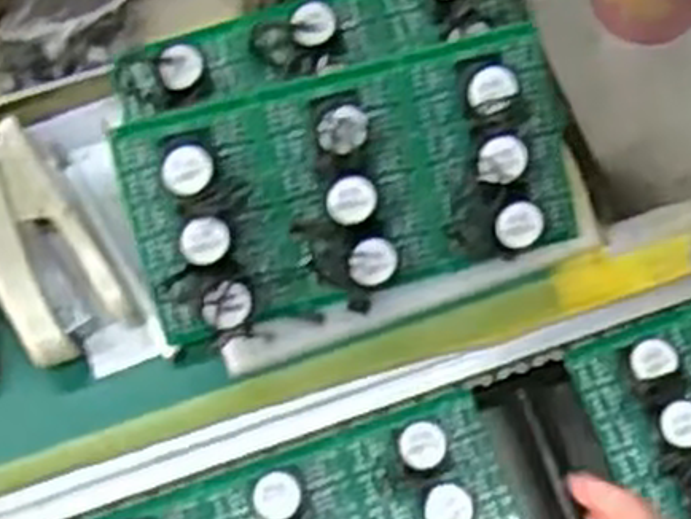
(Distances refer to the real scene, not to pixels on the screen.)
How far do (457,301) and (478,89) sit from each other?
0.11 meters

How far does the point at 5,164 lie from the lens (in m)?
0.60

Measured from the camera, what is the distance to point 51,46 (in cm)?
73.9

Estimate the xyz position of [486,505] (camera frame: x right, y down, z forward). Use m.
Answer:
(0.065, 0.113, 0.583)

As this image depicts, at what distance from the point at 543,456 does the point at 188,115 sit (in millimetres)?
259

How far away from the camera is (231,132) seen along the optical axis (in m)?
0.56

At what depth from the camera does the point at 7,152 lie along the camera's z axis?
59.9 centimetres

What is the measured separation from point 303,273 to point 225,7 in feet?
0.87

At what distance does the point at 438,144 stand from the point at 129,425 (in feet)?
0.63

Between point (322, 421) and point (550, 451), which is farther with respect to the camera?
point (550, 451)

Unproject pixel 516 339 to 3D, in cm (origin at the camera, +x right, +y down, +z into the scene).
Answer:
(8.2, 3.8, 60.2)

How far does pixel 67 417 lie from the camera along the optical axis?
596 millimetres

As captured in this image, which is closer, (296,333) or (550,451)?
(296,333)

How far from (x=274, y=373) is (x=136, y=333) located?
7.0 centimetres

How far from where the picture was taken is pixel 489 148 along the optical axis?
0.55m

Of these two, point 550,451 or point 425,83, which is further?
point 550,451

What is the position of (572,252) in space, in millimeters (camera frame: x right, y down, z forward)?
(108, -4, 596)

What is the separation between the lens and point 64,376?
0.59 metres

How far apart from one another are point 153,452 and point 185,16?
1.007 ft

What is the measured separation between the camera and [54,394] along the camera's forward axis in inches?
23.38

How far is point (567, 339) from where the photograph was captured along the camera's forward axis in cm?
60.7
